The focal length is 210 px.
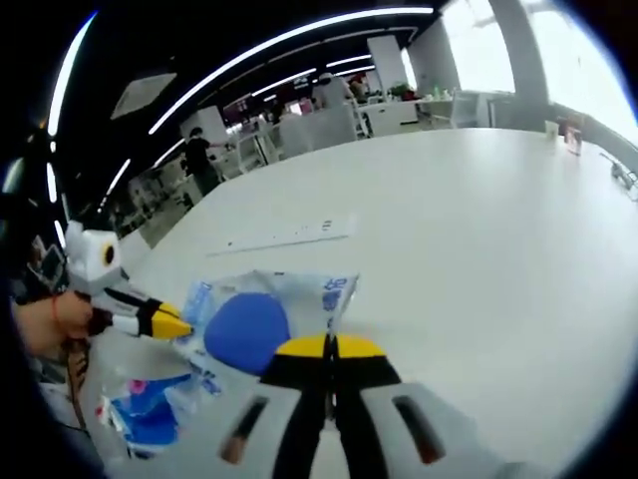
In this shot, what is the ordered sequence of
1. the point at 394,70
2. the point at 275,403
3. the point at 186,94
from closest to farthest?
1. the point at 275,403
2. the point at 186,94
3. the point at 394,70

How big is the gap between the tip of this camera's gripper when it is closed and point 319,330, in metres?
0.017

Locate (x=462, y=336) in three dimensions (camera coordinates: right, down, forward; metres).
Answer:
(0.111, 0.078, 0.134)

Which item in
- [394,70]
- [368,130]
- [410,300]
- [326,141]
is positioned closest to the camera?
[410,300]

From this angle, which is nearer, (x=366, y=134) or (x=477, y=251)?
(x=477, y=251)

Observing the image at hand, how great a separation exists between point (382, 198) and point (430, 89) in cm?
536.6

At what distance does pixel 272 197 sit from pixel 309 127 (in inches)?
28.82

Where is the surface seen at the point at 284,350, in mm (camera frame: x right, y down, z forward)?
(-21, 51, 89)

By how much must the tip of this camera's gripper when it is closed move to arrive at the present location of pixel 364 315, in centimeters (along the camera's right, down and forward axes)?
(2.2, 1.2, 5.7)

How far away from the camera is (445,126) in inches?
71.63

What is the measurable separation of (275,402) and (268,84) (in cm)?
596.4

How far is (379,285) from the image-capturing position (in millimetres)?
206

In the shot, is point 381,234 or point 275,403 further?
point 381,234

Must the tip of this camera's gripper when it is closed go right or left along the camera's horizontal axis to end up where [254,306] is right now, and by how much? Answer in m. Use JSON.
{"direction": "left", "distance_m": 0.073}

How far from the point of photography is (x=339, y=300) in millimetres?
133

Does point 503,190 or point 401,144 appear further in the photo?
point 401,144

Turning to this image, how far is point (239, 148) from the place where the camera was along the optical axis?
8.256 feet

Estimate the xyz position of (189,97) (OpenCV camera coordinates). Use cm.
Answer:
(-313.7, -330.4, 307.9)

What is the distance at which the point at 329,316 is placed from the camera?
13.0 centimetres

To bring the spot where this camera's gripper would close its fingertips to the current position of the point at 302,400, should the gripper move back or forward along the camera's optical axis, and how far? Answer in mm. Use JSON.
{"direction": "back", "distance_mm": 72}

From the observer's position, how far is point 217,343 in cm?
15.8

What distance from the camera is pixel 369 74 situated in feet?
13.029

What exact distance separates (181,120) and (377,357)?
258.05 inches

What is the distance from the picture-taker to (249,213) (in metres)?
0.476

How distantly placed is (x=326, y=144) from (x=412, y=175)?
795mm

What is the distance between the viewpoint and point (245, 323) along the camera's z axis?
15.4cm

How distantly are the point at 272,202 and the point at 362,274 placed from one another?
33.4 centimetres
